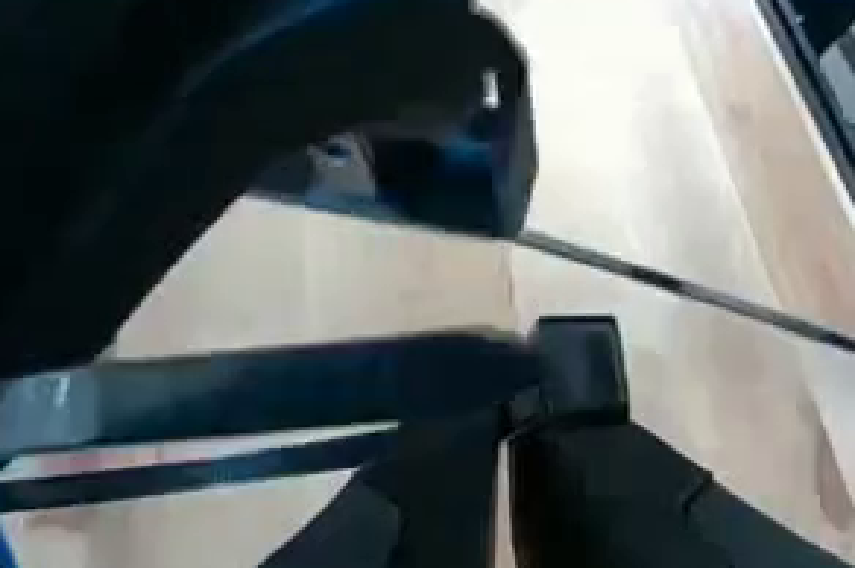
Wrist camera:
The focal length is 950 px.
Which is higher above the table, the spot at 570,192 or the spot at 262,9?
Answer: spot at 262,9
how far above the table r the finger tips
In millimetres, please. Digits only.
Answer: 76
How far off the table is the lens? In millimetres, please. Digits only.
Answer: 161
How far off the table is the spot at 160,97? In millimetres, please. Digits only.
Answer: 108
